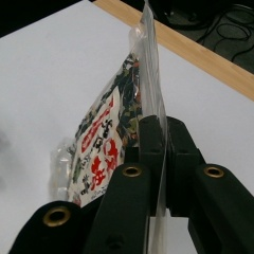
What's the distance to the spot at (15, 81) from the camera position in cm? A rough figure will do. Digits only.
44
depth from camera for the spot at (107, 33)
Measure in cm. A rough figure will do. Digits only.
51
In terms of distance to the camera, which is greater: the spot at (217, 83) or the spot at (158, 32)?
spot at (158, 32)
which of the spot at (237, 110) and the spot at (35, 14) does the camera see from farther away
spot at (35, 14)
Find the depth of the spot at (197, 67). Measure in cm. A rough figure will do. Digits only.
46
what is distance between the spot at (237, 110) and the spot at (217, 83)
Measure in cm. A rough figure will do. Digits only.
7
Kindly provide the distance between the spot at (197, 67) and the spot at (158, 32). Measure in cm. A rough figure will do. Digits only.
14
